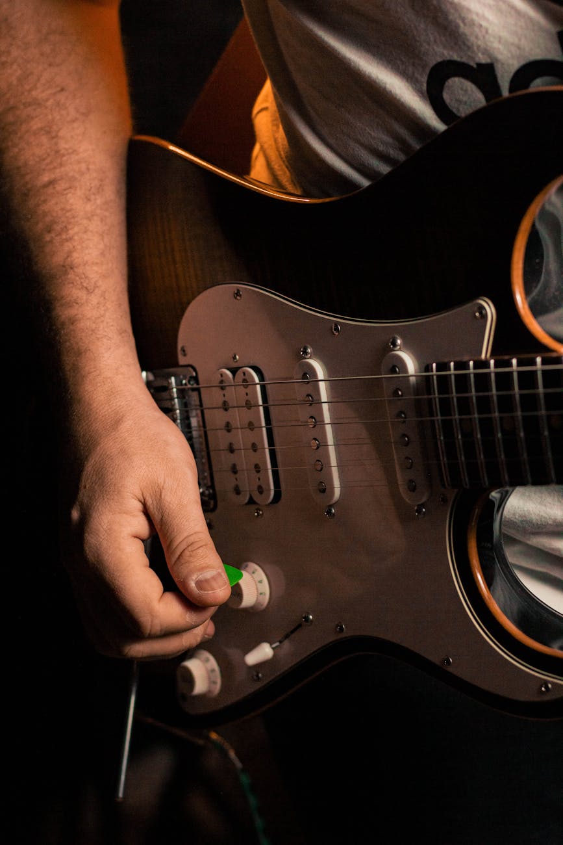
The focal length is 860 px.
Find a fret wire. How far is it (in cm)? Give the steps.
Position in the image: (520, 423)
Edge pixels: (512, 358), (528, 483)
Span in the image = sqrt((528 - 512)**2 + (483 - 358)**2) = 126 px
Physical span ~ 5.1 cm
Depth = focal length * physical span / span in the image = 860 * 5.1 / 126 = 34.8 cm
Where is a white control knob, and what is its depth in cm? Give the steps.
Position in the image: (250, 589)
Edge pixels: (244, 609), (256, 563)
Span in the image = sqrt((256 - 244)**2 + (609 - 563)**2) = 48 px
Physical span ~ 2.5 cm
Depth = focal length * physical span / span in the image = 860 * 2.5 / 48 = 44.8 cm
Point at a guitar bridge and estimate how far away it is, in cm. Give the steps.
Position in the image: (186, 419)
Edge pixels: (168, 370), (215, 507)
Span in the image = sqrt((215 - 168)**2 + (507 - 370)**2) = 145 px
Physical span ~ 8.0 cm
Depth = focal length * physical span / span in the image = 860 * 8.0 / 145 = 47.4 cm
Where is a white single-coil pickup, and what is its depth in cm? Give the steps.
Position in the image: (405, 427)
Edge pixels: (395, 352), (415, 503)
Span in the image = sqrt((415 - 395)**2 + (503 - 352)**2) = 152 px
Physical span ~ 6.9 cm
Depth = focal length * physical span / span in the image = 860 * 6.9 / 152 = 39.0 cm
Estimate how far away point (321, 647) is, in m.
0.45
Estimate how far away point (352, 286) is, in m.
0.41
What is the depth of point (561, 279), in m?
0.36
